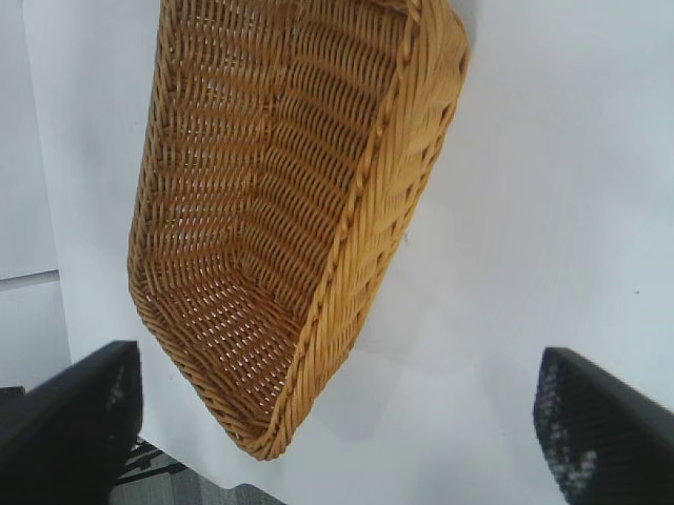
Range to the point at (x=151, y=169)? Measure in metres.
Around 0.359 m.
At what distance from the camera does the basket at pixel (x=305, y=210) appear? Measure in metres.
Around 0.368 m.
Report the depth value at the point at (x=181, y=424). Measure in metres.
Around 0.528 m.
Not the pixel distance, the real one: how far is the basket at pixel (x=305, y=210) from the point at (x=181, y=424)? Measure in metres.
Around 0.287 m.
The point at (x=151, y=169) from the point at (x=423, y=479), distance? Measure in metres.
Around 0.264 m.
camera to the point at (x=301, y=380) distance pls
Measure in metres.
Around 0.267 m.
